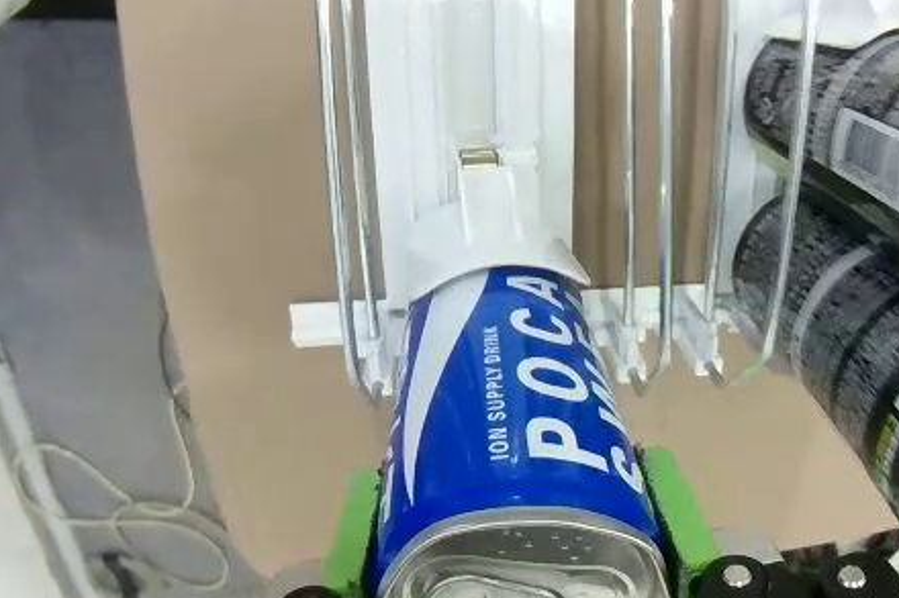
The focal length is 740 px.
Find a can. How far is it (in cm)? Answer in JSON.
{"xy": [517, 580], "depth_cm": 10.6}
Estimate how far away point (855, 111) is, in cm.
15.8
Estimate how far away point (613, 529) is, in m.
0.103
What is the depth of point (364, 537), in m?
0.118
